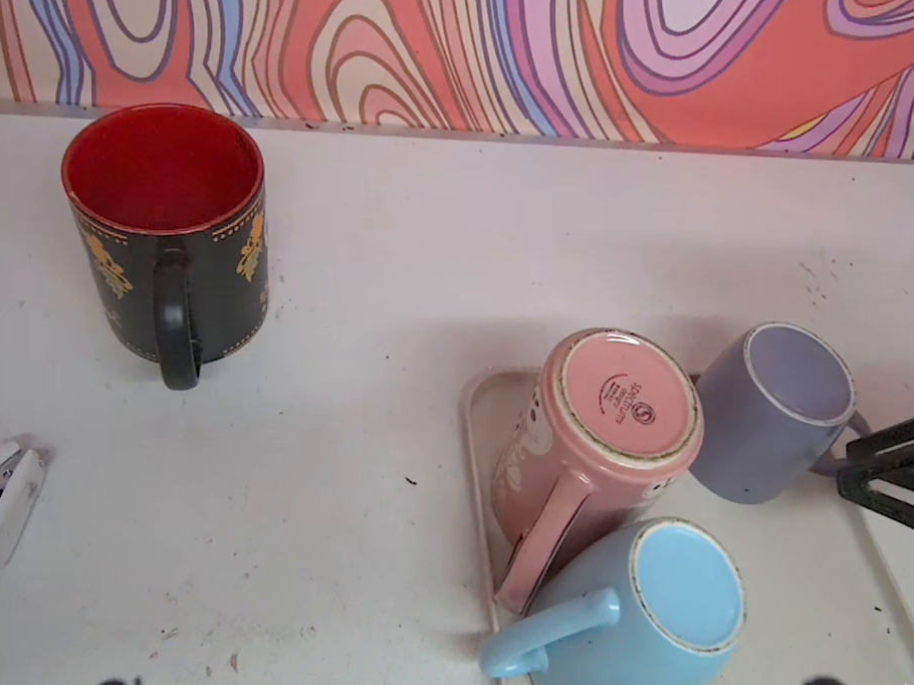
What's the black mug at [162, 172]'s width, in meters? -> 0.10 meters
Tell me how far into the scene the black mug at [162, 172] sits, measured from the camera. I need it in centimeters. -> 43 centimeters
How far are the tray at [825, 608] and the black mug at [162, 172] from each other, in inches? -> 19 inches
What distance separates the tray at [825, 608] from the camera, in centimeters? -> 42 centimeters
